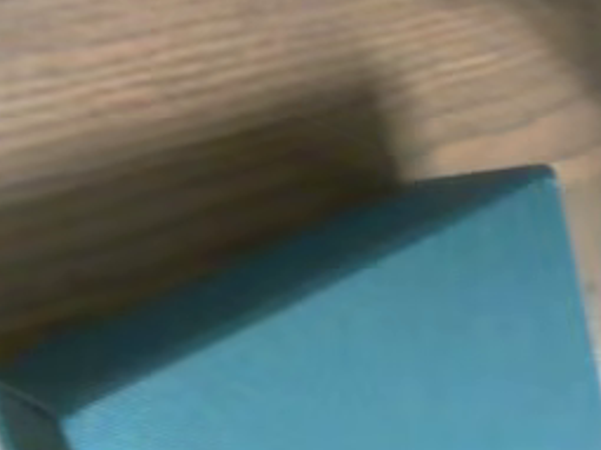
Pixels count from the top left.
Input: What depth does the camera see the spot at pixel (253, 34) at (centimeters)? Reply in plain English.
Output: In camera coordinates, the spot at pixel (253, 34) has a depth of 31.3 centimeters.
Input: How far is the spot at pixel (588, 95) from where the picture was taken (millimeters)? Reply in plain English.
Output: The range from the camera to the spot at pixel (588, 95) is 446 millimeters.
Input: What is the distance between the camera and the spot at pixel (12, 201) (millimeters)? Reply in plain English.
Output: From the viewpoint of this photo, the spot at pixel (12, 201) is 255 millimeters away.
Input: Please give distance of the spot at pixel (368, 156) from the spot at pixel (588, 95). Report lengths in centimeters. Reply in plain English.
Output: The spot at pixel (368, 156) and the spot at pixel (588, 95) sit about 17.5 centimeters from each other.
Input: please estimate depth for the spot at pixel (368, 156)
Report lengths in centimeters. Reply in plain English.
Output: The estimated depth of the spot at pixel (368, 156) from the camera is 34.7 centimeters.
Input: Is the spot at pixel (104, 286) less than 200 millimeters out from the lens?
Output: No.
